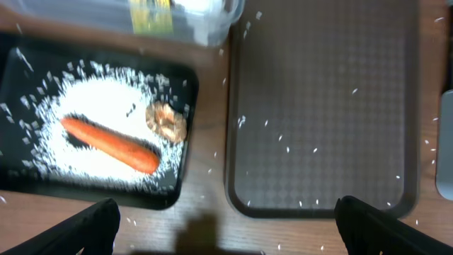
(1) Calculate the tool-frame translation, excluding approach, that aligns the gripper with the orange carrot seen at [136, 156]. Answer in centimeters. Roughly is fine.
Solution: The gripper should go 12 centimeters to the left and 9 centimeters down.
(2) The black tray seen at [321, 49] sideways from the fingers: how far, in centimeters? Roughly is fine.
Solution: Around 14 centimeters to the right.
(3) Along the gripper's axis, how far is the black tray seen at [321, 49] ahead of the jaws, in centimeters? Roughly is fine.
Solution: 30 centimeters forward.
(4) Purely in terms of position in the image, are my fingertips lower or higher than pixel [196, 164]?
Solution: In the image, the fingertips appear lower than pixel [196, 164].
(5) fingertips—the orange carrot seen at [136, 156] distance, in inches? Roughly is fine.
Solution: About 9 inches straight-line.
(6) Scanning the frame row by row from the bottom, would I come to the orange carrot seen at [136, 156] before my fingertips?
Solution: No.
